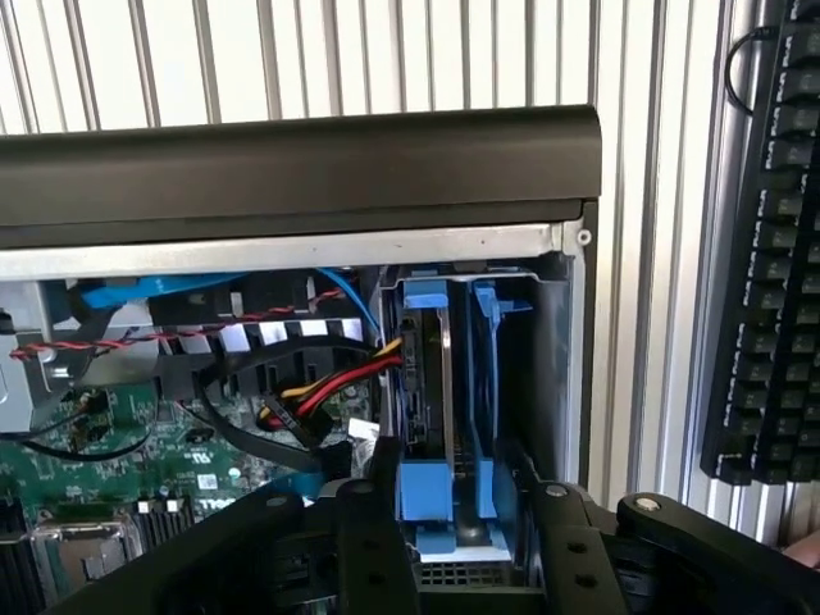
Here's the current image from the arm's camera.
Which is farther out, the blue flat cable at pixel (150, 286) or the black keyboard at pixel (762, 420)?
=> black keyboard
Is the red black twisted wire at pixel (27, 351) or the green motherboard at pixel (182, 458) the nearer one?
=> red black twisted wire
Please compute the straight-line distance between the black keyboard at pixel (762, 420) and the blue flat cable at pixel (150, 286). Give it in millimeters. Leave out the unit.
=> 379
